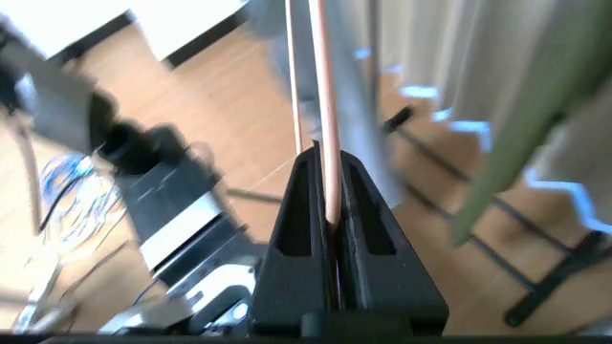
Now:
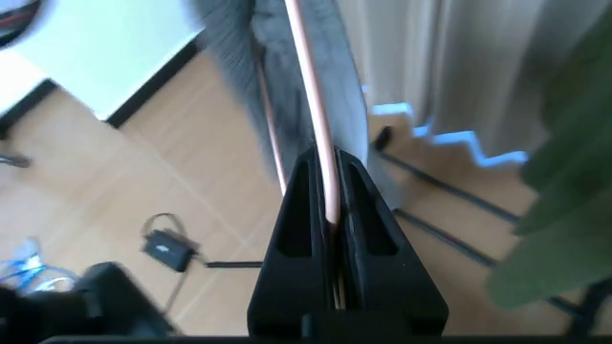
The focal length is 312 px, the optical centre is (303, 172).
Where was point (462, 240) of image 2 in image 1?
[451, 213]
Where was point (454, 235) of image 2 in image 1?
[445, 208]
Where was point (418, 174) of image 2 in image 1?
[429, 152]
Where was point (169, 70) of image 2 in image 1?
[229, 24]
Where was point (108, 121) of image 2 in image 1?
[167, 59]
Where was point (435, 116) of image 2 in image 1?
[455, 104]
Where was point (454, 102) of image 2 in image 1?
[473, 90]
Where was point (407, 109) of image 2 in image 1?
[433, 93]
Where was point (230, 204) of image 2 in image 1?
[257, 146]
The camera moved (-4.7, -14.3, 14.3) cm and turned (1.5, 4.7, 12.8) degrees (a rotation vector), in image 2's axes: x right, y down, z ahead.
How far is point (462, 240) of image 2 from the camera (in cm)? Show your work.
Match in image 1: (451, 213)
Lens distortion: small
Without the rotation = (451, 213) rotated by (-1.5, -4.7, -12.8) degrees = (427, 190)
Parallax in y = 190 - 240 = -50 px
Pixels from centre = 190 - 172 = 18 px
Depth = (focal length × move down - pixels from centre × move ahead) / parallax = (312 × (-14.3) - 18 × 14.3) / (-50) = (-4461.6 - 257.4) / (-50) = -4719 / (-50) = 94.4 cm
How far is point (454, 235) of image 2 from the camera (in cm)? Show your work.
Match in image 1: (445, 208)
Lens distortion: small
Without the rotation = (445, 208) rotated by (-1.5, -4.7, -12.8) degrees = (421, 186)
Parallax in y = 186 - 235 = -49 px
Pixels from centre = 186 - 172 = 14 px
Depth = (focal length × move down - pixels from centre × move ahead) / parallax = (312 × (-14.3) - 14 × 14.3) / (-49) = (-4461.6 - 200.2) / (-49) = -4661.8 / (-49) = 95.1 cm
